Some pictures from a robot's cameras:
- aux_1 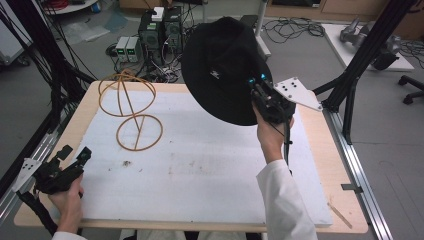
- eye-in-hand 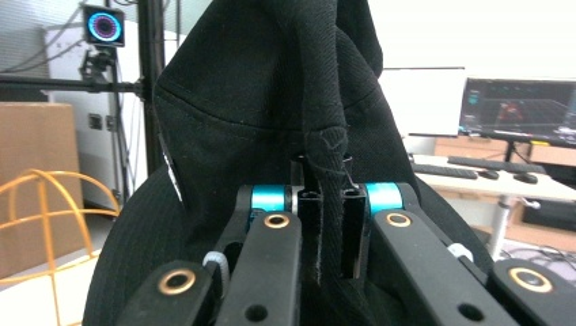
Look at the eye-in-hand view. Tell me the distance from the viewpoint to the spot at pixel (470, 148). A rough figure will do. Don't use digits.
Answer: Two hundred twenty-two centimetres.
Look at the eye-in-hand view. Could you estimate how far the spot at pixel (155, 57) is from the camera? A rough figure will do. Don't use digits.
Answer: One hundred twenty-three centimetres.
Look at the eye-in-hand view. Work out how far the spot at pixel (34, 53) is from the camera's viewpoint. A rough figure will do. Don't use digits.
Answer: Two hundred twenty-five centimetres.
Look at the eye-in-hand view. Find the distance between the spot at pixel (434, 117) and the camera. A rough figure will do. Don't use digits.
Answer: One hundred fifty-nine centimetres.
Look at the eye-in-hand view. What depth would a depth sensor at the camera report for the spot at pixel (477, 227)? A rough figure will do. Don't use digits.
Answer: One hundred eighty-one centimetres.
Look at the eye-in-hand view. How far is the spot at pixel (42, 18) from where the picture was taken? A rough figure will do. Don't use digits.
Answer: Two hundred twenty-six centimetres.
